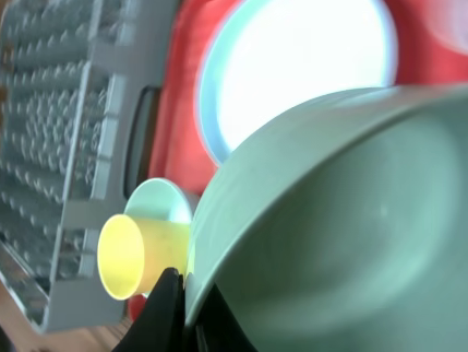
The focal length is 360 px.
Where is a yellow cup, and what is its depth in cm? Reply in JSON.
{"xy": [143, 243], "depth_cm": 30.0}
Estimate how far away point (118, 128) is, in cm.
43.3
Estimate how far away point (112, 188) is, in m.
0.435
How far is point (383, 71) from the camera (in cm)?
24.0
